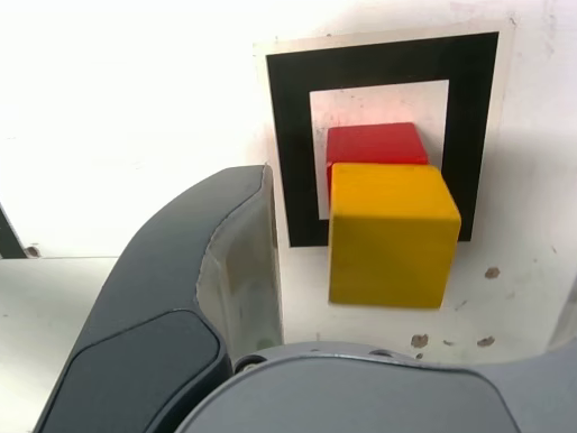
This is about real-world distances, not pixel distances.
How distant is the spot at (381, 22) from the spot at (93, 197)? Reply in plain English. The direct distance between the spot at (93, 197) and the spot at (381, 22) works out to 17.6 cm.
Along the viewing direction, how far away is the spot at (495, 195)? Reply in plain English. From the viewpoint of this photo, the spot at (495, 195) is 22.4 cm away.
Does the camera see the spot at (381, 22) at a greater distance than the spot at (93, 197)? No.
